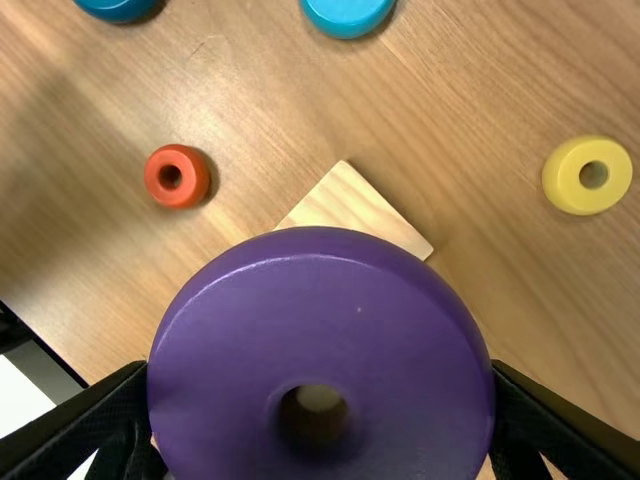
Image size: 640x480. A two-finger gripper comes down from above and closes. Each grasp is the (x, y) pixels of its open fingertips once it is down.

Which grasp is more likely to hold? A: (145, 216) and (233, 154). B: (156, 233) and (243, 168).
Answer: A

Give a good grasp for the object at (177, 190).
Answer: [[178, 129], [186, 222]]

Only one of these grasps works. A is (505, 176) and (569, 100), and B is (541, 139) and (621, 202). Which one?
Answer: B

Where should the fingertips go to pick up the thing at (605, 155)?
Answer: [[570, 228], [585, 119]]

